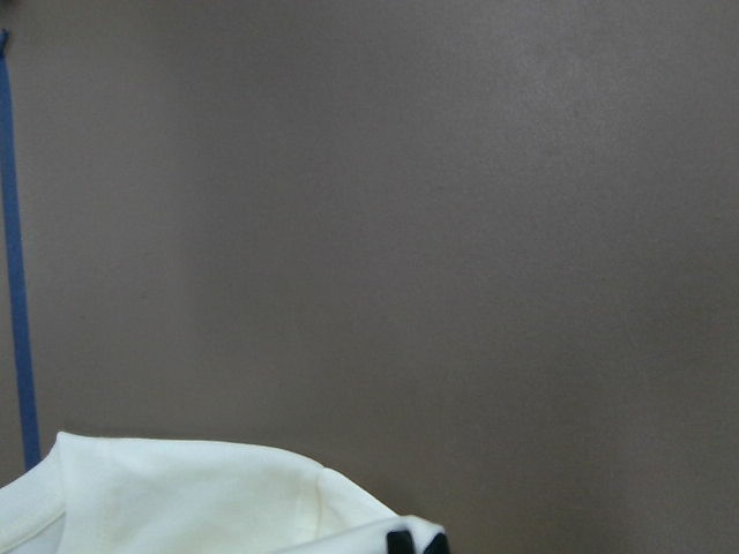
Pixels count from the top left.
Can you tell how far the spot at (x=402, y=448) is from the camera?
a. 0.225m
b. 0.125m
a. 0.225m
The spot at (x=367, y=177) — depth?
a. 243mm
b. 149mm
a. 243mm
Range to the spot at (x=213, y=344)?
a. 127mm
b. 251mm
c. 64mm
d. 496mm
b. 251mm
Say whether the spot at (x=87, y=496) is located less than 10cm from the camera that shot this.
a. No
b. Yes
a. No
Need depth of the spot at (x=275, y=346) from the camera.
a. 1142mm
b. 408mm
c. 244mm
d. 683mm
c. 244mm
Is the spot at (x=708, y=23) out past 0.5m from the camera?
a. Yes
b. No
b. No
